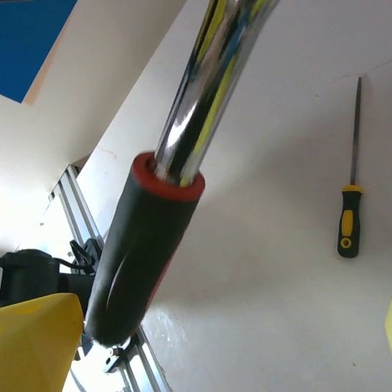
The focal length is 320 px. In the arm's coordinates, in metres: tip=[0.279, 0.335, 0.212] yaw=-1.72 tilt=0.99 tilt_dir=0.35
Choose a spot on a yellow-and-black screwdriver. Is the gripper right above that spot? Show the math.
Yellow-and-black screwdriver: at (349, 220)
Where the gripper would land: (385, 314)
Offset right in the image ≈ -0.015 m
Offset up in the image ≈ 0.073 m
Image right, in the arm's axes = (cos(yaw), sin(yaw)) = (cos(-1.72), sin(-1.72)) = (-0.149, -0.989)
Image up, in the arm's axes = (-sin(yaw), cos(yaw)) = (0.989, -0.149)
Move = offset right · image right + offset up · image up = -0.015 · (-0.149, -0.989) + 0.073 · (0.989, -0.149) = (0.074, 0.004) m
Target = tip + move = (0.279, 0.335) + (0.074, 0.004) = (0.353, 0.339) m
Distance to move = √(0.074² + 0.004²) = 0.074 m
Lined up (within 0.02 m)? 0.074 ≥ 0.02, so no
